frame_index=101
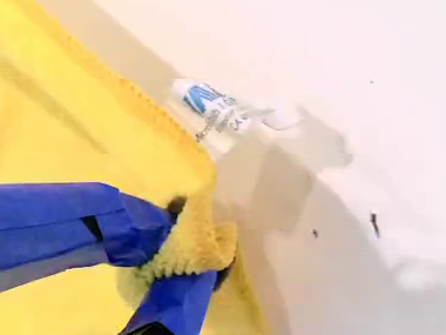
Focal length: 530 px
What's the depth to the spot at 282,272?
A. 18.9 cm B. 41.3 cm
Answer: A. 18.9 cm
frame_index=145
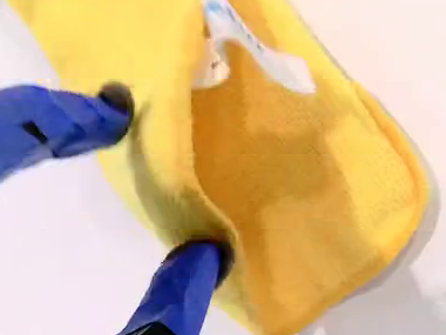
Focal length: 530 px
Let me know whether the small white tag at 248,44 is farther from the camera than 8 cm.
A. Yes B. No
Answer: A. Yes
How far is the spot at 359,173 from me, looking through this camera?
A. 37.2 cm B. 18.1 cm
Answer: B. 18.1 cm
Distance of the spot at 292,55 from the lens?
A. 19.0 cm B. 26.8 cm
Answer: A. 19.0 cm
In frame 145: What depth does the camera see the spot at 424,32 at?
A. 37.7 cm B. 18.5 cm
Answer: B. 18.5 cm
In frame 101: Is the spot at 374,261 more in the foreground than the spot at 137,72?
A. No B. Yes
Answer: B. Yes
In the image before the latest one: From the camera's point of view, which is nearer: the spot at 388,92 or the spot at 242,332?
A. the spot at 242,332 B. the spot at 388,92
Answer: B. the spot at 388,92
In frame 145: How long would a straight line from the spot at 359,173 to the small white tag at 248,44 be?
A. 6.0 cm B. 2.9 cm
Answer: A. 6.0 cm
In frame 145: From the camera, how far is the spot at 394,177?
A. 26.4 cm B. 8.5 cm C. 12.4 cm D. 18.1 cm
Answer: D. 18.1 cm
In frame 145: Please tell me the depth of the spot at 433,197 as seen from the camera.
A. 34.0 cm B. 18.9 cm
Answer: B. 18.9 cm
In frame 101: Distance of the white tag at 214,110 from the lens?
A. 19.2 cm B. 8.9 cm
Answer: A. 19.2 cm
